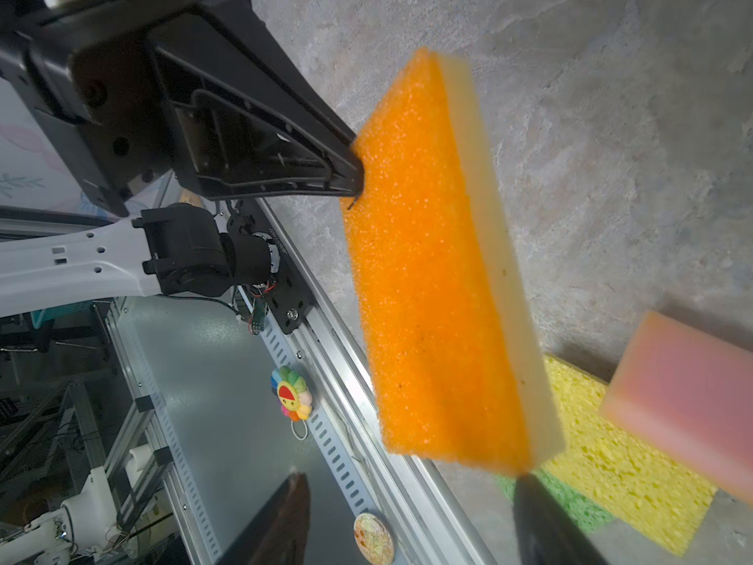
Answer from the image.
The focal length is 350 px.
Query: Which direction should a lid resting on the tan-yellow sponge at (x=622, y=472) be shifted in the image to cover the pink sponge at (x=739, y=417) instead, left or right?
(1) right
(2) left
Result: 1
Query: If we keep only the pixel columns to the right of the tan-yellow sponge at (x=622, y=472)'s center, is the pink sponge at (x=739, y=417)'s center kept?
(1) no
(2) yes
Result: 2
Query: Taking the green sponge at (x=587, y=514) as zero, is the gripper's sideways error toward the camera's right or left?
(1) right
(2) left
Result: 2
